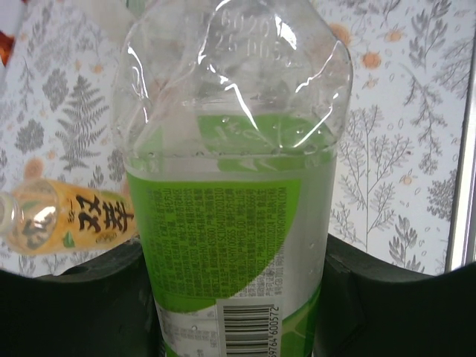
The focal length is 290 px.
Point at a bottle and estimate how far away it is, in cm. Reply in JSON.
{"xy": [48, 216], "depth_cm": 22.0}
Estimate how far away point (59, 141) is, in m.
0.459
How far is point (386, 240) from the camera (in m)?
0.307
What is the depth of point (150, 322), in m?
0.089
